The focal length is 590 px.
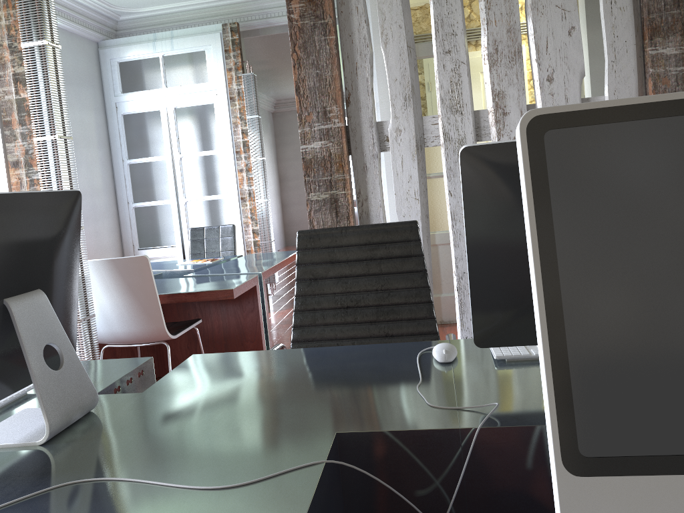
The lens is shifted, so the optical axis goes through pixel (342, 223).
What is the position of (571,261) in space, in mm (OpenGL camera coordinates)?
(205, -34, -530)

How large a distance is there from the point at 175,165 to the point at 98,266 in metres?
2.96

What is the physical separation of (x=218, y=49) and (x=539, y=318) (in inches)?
217

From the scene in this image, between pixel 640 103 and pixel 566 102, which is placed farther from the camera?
pixel 566 102

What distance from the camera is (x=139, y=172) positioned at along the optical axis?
6186 millimetres

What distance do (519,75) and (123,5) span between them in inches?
175

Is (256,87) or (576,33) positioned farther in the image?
(256,87)

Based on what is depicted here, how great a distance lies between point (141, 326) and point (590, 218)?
282 centimetres

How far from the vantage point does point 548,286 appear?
0.53 meters

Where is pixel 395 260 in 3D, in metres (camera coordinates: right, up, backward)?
(0.18, -0.12, -1.97)

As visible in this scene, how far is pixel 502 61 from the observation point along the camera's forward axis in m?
2.19

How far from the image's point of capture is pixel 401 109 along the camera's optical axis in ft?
7.42

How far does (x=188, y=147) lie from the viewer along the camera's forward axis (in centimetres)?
609

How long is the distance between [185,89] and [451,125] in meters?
4.03

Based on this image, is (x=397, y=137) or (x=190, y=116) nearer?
(x=397, y=137)

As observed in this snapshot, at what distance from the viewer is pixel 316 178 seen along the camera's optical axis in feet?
7.51

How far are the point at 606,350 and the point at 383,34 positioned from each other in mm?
1924

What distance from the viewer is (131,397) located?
1.34 meters

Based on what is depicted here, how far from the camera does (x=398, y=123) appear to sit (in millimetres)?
2269

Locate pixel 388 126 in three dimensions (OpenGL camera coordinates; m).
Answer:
(0.18, 0.38, -2.29)

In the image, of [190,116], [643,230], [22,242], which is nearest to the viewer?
[643,230]

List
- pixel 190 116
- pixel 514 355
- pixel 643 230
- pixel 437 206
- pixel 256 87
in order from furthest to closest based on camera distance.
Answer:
pixel 190 116 → pixel 256 87 → pixel 437 206 → pixel 514 355 → pixel 643 230

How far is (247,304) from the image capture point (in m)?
3.69
